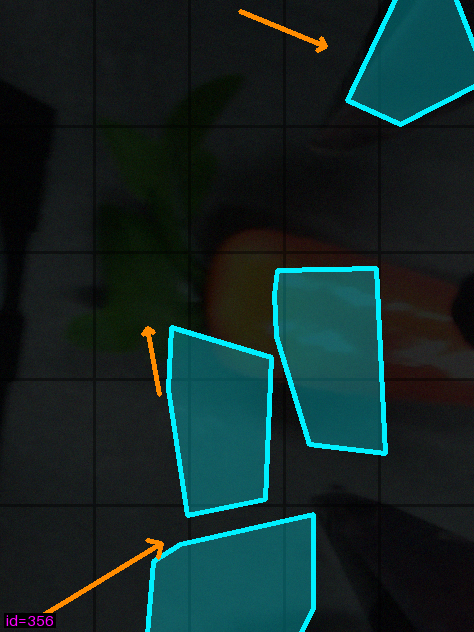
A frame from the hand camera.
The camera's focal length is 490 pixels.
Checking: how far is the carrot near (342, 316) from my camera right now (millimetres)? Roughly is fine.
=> Around 121 millimetres
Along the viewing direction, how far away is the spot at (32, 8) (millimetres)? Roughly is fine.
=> Around 164 millimetres
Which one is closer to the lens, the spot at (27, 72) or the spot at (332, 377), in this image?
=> The spot at (332, 377)
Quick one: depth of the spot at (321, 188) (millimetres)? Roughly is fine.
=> Around 154 millimetres
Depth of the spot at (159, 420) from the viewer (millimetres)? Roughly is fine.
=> Around 171 millimetres
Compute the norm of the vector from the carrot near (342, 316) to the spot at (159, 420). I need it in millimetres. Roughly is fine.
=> Around 81 millimetres
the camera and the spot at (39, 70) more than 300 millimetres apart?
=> No
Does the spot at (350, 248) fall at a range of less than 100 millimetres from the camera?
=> No
